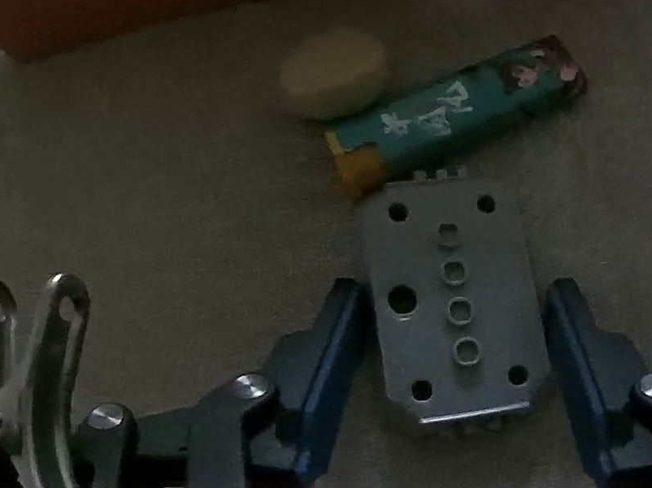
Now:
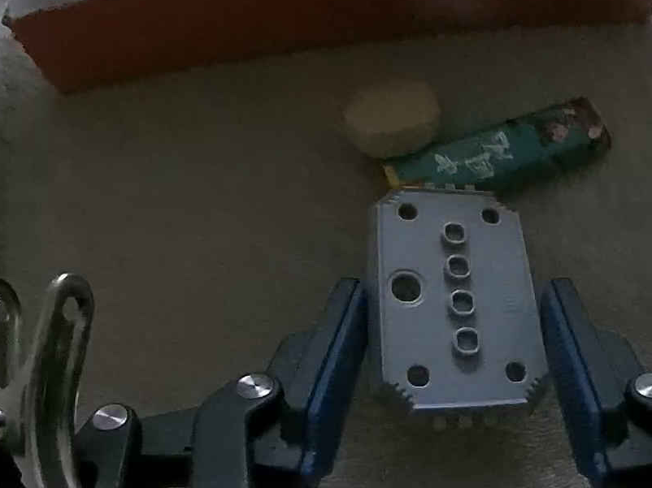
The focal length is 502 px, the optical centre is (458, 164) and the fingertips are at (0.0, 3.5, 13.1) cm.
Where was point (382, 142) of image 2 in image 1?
[322, 102]
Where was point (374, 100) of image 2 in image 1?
[316, 55]
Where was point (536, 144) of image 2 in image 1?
[499, 93]
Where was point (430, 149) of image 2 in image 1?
[377, 107]
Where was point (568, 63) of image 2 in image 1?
[543, 5]
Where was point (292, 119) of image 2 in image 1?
[235, 80]
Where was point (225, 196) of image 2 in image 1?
[162, 164]
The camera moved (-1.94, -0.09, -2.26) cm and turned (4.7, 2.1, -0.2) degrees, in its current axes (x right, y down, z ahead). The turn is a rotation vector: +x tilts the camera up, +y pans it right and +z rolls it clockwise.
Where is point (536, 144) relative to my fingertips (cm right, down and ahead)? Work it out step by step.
Same point in image 1: (499, 93)
Lens distortion: small
Without the rotation = (499, 93) rotated by (-4.7, -2.1, 0.2) degrees = (480, 135)
Disparity in x = 480 - 536 = -56 px
Pixels from centre = 480 - 458 = 22 px
Depth = (focal length · move right - pixels from centre · move ahead) / disparity = (502 · (-1.94) - 22 · (-2.26)) / (-56) = (-973.88 - (-49.72)) / (-56) = -924.16 / (-56) = 16.5 cm
Right of the camera = (x - centre x) · depth / focal length = (536 - 458) · 16.5 / 502 = 2.6 cm
Down from the camera = (y - centre y) · depth / focal length = (144 - 164) · 16.5 / 502 = -0.7 cm
From the fingertips = (right, down, depth) - fingertips = (2.6, -0.7, 16.5) - (0.0, 3.5, 13.1) = (2.6, -4.2, 3.4) cm
If I closed now, would that point be between the fingertips? no
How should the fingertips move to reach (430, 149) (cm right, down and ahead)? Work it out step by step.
Same point in image 1: (377, 107)
Lens distortion: small
Without the rotation = (377, 107) rotated by (-4.7, -2.1, 0.2) degrees = (359, 148)
Disparity in x = 359 - 430 = -71 px
Pixels from centre = 359 - 458 = -99 px
Depth = (focal length · move right - pixels from centre · move ahead) / disparity = (502 · (-1.94) - (-99) · (-2.26)) / (-71) = (-973.88 - 223.74) / (-71) = -1197.62 / (-71) = 16.9 cm
Right of the camera = (x - centre x) · depth / focal length = (430 - 458) · 16.9 / 502 = -0.9 cm
Down from the camera = (y - centre y) · depth / focal length = (149 - 164) · 16.9 / 502 = -0.5 cm
From the fingertips = (right, down, depth) - fingertips = (-0.9, -0.5, 16.9) - (0.0, 3.5, 13.1) = (-0.9, -4.0, 3.8) cm
If I closed now, would that point be between the fingertips? no
